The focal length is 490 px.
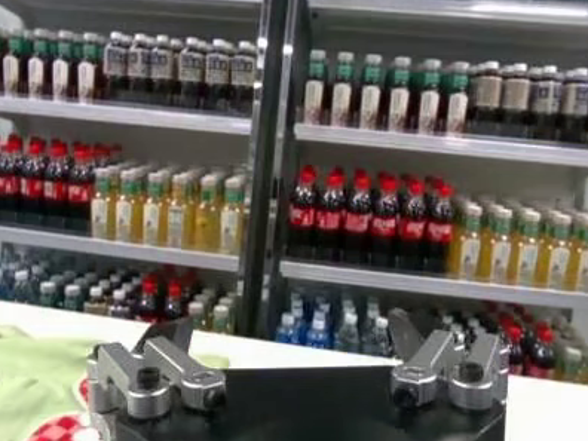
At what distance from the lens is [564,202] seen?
157.5 centimetres

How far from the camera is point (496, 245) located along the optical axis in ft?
4.114

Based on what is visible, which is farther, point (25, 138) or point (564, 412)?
point (25, 138)

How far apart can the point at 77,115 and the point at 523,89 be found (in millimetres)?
1169

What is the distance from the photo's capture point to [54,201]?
1.346 m

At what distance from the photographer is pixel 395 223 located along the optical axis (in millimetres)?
1290

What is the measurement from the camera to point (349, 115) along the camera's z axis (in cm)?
131.9

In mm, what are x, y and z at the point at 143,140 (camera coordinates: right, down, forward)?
(-498, -264, 1607)

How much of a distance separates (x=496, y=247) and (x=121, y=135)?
3.915 ft

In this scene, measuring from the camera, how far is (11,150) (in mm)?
1370

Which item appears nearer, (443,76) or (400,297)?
(443,76)

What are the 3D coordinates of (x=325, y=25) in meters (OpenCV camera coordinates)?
(0.088, -0.539, 1.362)

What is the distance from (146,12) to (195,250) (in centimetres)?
72.4

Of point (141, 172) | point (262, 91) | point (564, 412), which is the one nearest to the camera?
point (564, 412)

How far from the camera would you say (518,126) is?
128.6 centimetres

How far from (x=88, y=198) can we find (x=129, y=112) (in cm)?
26.7

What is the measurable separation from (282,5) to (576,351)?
44.19 inches

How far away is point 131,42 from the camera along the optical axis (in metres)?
1.330

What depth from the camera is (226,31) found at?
1.461 meters

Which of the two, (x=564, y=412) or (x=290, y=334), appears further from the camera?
(x=290, y=334)

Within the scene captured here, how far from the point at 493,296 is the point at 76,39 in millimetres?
1296

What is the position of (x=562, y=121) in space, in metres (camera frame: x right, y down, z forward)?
(0.687, -0.255, 1.272)

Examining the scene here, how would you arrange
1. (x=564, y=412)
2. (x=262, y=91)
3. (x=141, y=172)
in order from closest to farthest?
(x=564, y=412), (x=262, y=91), (x=141, y=172)
